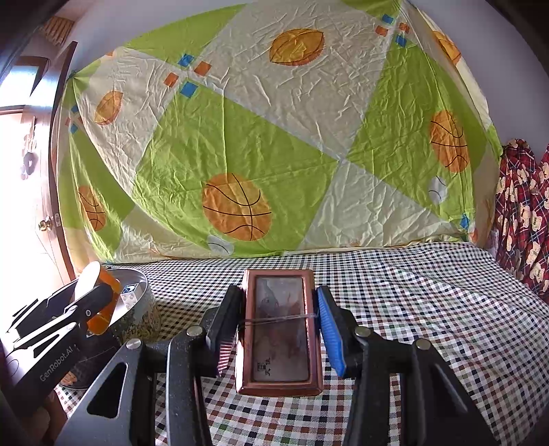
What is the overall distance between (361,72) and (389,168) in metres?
0.238

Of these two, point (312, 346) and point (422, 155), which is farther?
point (422, 155)

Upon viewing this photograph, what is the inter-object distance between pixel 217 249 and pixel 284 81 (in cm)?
43.2

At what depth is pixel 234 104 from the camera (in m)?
0.389

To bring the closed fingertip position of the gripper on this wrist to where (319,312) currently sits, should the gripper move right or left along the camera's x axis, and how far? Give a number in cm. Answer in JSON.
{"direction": "right", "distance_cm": 2.1}

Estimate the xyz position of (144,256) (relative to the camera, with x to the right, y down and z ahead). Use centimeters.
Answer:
(-39.3, 6.0, 53.7)

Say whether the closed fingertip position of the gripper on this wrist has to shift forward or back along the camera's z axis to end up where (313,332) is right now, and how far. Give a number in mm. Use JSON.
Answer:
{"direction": "back", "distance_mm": 33}

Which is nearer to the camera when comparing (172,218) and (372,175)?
(372,175)

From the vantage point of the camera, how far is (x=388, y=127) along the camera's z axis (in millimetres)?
371

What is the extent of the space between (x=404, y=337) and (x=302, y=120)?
1.381 feet

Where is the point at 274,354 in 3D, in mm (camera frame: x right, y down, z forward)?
(-1, 56, 89)

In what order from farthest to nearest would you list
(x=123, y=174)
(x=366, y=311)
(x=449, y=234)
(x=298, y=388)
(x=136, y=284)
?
(x=123, y=174) → (x=449, y=234) → (x=136, y=284) → (x=366, y=311) → (x=298, y=388)

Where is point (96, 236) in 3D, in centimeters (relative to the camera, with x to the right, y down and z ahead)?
(-58.7, 0.0, 50.1)

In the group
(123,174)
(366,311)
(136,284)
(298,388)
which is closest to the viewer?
(298,388)

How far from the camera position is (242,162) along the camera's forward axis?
1.392ft

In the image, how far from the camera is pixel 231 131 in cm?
40.6

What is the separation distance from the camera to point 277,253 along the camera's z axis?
1.622ft

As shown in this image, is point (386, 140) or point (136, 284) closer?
point (136, 284)

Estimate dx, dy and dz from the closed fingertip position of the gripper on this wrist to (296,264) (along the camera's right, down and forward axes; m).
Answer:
(0.042, 0.023, 0.318)

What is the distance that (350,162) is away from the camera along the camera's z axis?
1.330 ft

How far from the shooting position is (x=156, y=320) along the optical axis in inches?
9.95

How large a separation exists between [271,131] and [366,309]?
376mm

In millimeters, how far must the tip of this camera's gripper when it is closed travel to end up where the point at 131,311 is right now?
197

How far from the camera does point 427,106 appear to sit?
0.338m

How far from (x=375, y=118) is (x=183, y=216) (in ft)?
1.641

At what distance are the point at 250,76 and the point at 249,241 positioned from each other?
0.384 metres

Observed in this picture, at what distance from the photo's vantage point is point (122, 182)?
1.522 feet
